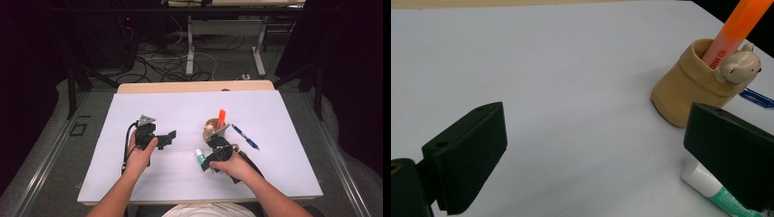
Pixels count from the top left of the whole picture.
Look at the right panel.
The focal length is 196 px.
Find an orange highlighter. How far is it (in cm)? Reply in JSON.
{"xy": [739, 27], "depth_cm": 19.4}
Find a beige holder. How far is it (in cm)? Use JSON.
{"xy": [690, 90], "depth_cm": 19.9}
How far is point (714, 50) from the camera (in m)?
0.214
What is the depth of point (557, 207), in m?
0.152
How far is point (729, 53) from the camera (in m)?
0.211
